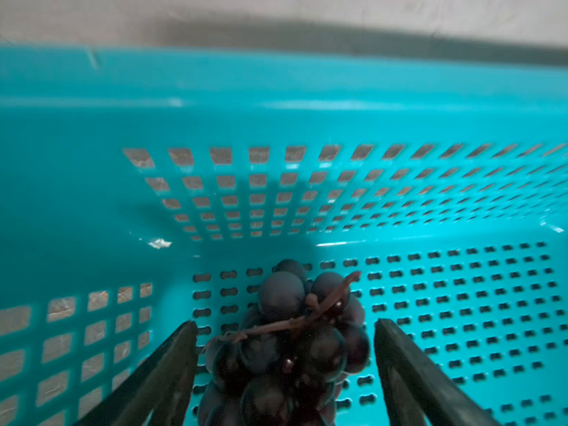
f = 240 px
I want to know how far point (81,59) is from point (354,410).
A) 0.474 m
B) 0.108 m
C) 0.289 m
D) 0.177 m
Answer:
D)
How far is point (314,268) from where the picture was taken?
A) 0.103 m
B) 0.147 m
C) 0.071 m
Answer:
B)
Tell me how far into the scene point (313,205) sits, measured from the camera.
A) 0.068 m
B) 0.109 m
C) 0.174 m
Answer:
B)
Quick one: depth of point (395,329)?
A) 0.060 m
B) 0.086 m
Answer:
B)
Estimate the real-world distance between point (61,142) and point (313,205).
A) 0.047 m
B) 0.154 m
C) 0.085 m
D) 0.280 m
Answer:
C)
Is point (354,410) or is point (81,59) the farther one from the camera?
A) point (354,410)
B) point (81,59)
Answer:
A)
